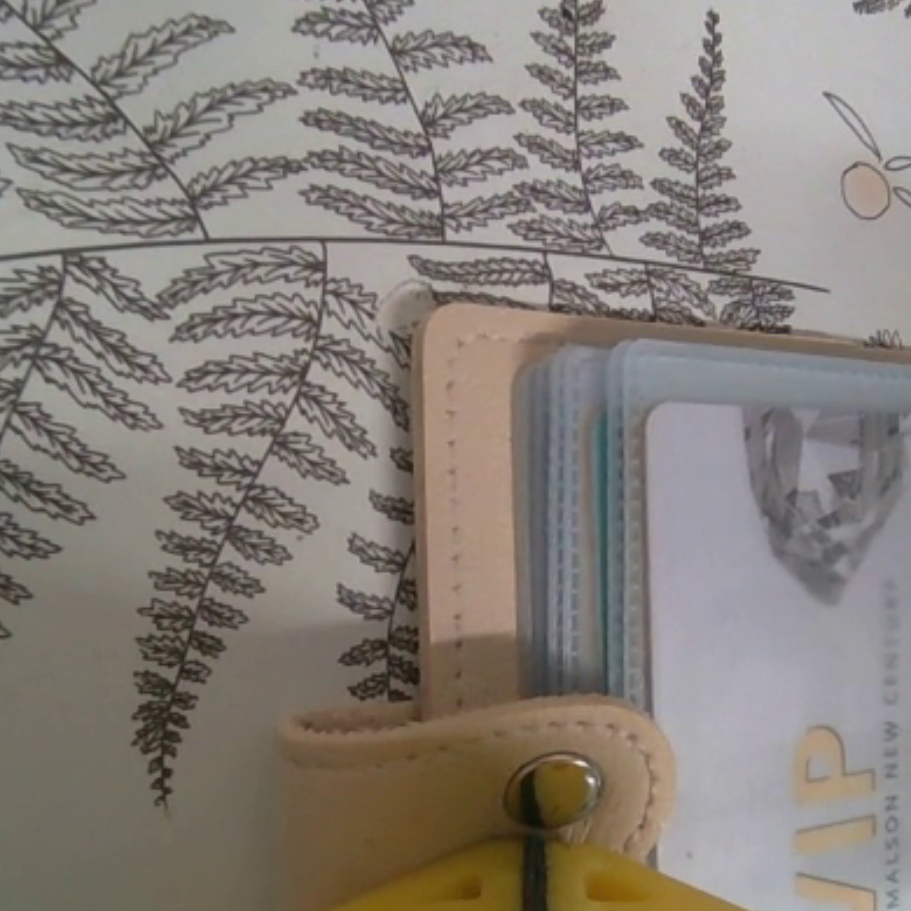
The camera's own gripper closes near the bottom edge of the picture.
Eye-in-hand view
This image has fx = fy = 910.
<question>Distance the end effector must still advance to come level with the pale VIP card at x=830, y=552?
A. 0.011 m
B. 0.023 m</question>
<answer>B. 0.023 m</answer>
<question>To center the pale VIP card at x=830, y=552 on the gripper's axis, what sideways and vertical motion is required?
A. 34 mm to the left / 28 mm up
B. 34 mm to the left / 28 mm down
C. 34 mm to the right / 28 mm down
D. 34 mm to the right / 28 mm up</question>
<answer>D. 34 mm to the right / 28 mm up</answer>
